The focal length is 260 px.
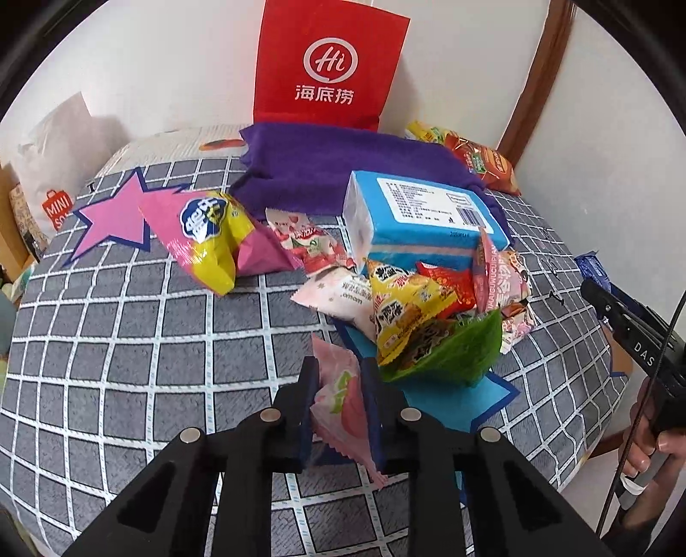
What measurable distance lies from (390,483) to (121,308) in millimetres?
237

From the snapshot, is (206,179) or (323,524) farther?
(206,179)

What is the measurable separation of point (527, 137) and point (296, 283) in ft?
2.646

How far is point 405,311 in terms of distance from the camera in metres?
0.162

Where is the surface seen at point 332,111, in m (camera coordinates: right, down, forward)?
(-0.009, -0.315, 0.364)

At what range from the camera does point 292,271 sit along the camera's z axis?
21.9 centimetres

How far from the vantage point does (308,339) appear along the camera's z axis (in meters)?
0.183

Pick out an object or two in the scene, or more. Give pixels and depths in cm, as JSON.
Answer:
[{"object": "small pink crinkle-edged snack packet", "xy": [343, 399], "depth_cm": 9.6}, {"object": "blue box", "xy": [425, 214], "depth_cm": 21.0}, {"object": "grey grid-patterned cloth", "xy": [149, 342], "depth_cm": 15.5}]

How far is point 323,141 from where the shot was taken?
366 mm

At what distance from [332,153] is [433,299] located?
1.035 ft

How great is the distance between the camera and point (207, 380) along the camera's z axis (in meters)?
0.149

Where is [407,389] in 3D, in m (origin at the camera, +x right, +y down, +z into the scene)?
(0.047, 0.062, 0.168)

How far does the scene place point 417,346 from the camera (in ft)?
0.542

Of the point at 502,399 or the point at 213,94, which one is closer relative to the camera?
the point at 502,399

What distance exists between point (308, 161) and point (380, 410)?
1.146ft

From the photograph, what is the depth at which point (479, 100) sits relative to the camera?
0.469 metres

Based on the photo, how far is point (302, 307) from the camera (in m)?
0.200

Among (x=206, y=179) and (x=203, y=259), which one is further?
(x=206, y=179)
